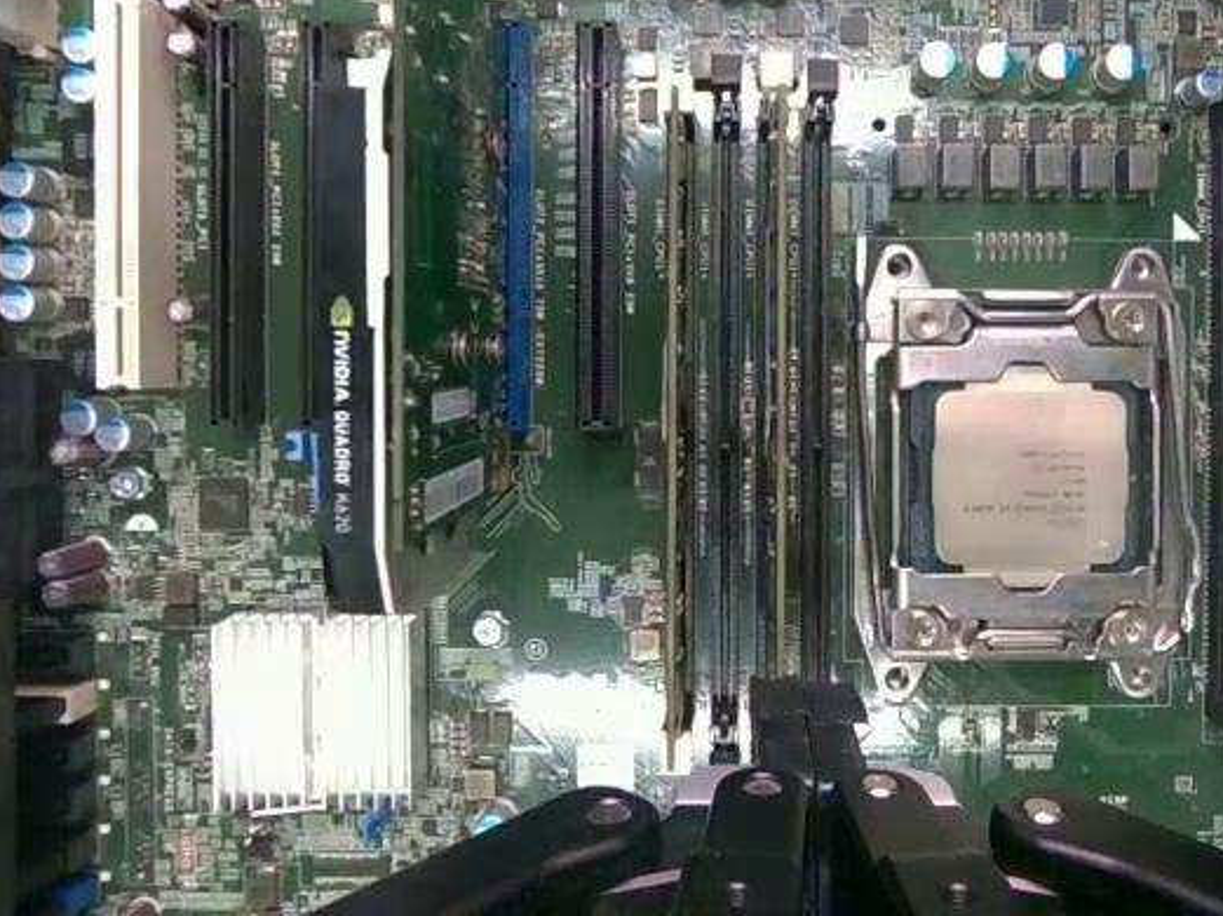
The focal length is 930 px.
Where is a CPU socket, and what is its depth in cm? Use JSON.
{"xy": [1024, 529], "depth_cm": 20.6}
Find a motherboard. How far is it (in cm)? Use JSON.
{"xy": [592, 287], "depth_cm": 20.6}
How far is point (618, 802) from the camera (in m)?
0.11
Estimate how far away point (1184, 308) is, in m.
0.21
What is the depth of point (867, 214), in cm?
21.2
